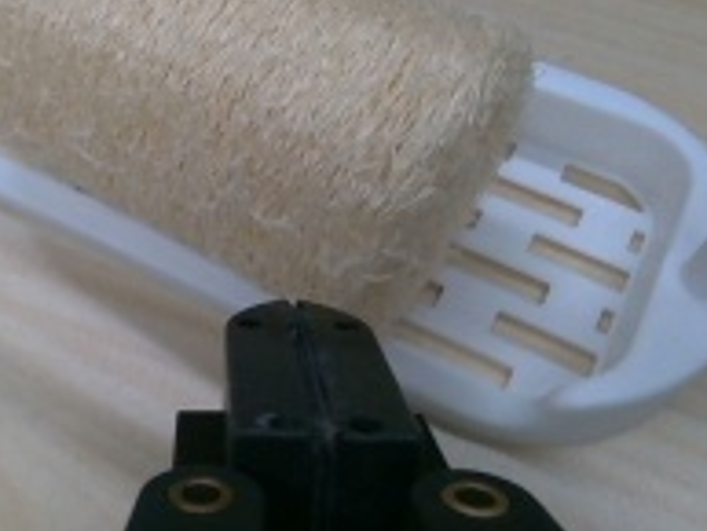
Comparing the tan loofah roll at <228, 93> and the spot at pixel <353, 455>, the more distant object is the tan loofah roll at <228, 93>.
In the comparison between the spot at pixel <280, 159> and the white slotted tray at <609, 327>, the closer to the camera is the spot at pixel <280, 159>.
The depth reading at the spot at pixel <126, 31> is 11 cm.
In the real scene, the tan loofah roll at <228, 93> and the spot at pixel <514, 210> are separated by 7 cm, point to point.
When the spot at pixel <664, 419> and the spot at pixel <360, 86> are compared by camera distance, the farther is the spot at pixel <664, 419>.
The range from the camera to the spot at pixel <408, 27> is 10 cm.
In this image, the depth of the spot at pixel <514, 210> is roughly 15 cm.
